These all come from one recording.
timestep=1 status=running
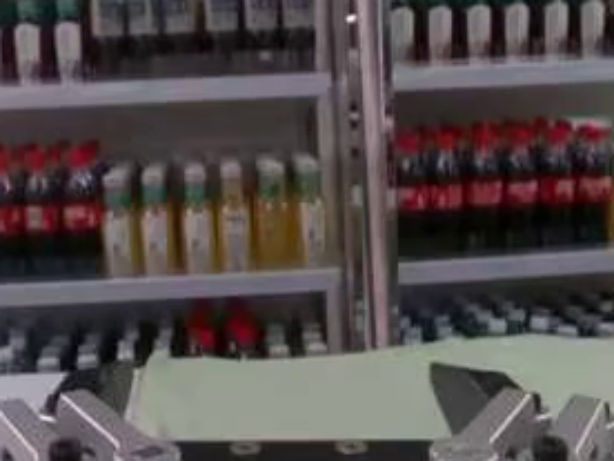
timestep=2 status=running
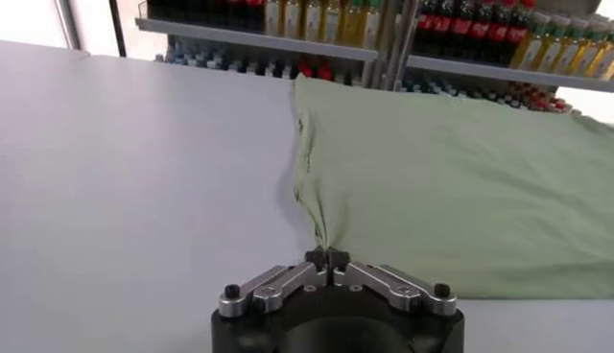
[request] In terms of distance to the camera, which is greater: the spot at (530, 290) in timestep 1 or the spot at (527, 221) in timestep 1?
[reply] spot at (530, 290) in timestep 1
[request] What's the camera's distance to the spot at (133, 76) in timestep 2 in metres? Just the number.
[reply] 0.46
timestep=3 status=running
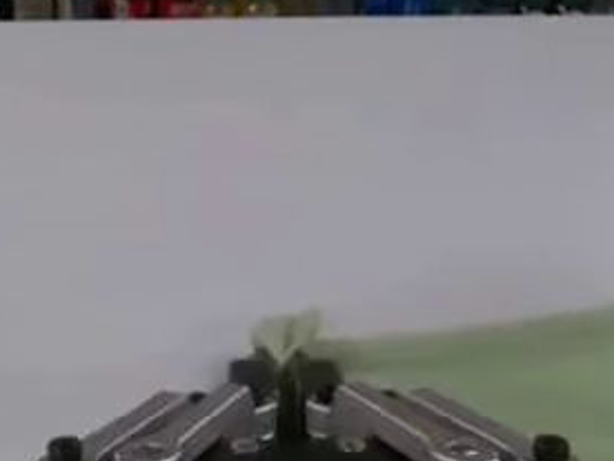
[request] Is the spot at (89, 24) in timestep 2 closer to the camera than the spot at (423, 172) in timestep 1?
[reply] no
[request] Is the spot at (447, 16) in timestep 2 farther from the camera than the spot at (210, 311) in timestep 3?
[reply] yes
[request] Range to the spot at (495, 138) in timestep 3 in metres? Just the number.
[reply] 0.36
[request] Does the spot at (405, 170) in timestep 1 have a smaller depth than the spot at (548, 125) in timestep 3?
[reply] no
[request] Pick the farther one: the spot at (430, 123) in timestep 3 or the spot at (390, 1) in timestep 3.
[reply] spot at (390, 1) in timestep 3
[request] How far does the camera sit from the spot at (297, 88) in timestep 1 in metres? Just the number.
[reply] 1.31
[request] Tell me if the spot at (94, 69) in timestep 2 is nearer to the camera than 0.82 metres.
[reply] yes
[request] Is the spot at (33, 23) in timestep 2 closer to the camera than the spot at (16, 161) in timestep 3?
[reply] no
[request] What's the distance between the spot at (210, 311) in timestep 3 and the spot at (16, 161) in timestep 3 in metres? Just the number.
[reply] 0.12
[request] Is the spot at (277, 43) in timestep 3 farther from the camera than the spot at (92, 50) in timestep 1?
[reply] no
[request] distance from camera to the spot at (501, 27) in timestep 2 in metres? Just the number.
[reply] 0.91
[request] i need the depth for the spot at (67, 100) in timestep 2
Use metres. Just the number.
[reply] 0.38
